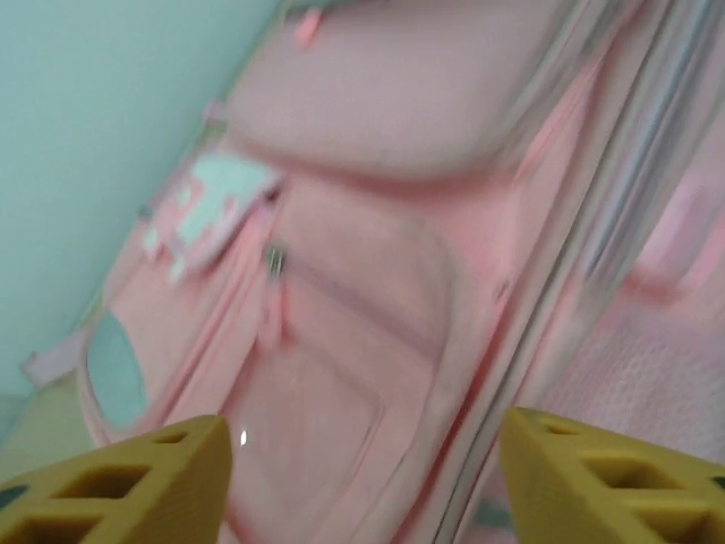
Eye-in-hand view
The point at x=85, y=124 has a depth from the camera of 45 centimetres.
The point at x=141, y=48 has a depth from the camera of 47 centimetres.
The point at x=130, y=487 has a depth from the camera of 7 centimetres.
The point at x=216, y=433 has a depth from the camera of 9 centimetres.
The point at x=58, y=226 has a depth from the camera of 46 centimetres.
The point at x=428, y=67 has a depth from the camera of 20 centimetres.
